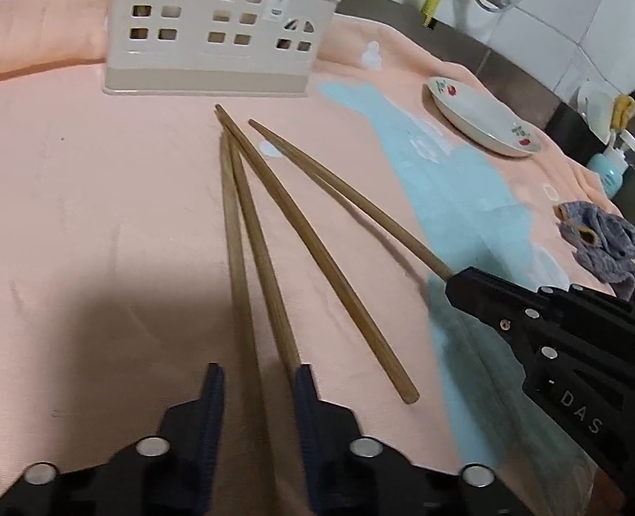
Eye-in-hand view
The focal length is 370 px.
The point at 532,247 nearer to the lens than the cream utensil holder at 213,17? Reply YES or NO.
NO
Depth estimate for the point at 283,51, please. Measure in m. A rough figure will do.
Somewhere near 0.29 m.
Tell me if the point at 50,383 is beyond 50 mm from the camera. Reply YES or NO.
YES
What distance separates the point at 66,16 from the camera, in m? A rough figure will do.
Close to 0.22 m.
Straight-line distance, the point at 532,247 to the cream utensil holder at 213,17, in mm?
Just about 329 mm.
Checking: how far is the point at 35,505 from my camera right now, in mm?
Its depth is about 43 mm.
